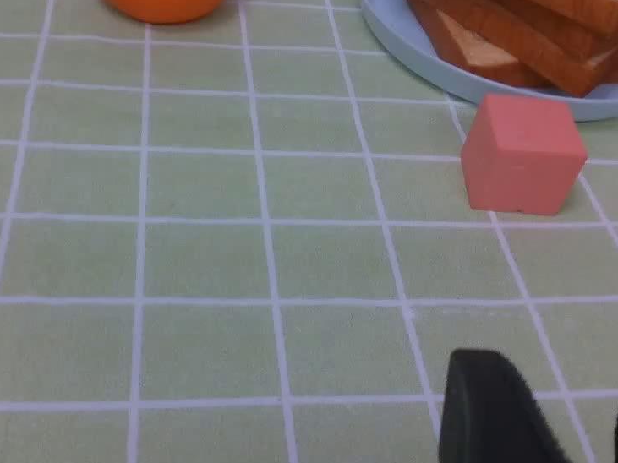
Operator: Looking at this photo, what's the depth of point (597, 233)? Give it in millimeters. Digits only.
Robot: 322
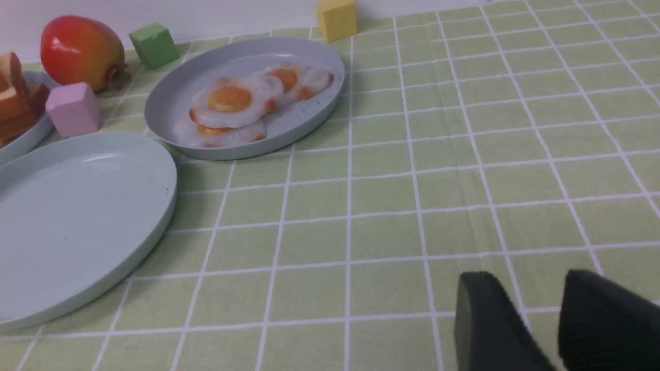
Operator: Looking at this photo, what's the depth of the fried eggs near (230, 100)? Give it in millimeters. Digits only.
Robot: 415
